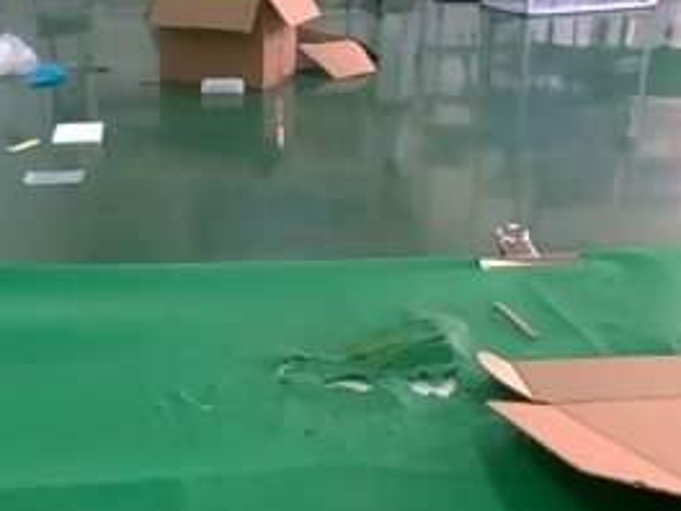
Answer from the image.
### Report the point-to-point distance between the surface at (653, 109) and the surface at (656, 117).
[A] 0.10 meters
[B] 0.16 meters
A

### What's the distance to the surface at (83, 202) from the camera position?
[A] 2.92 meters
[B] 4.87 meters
A

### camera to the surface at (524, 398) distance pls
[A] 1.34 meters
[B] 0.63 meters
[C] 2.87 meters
B

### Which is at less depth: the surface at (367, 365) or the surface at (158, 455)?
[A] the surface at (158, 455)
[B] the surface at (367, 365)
A

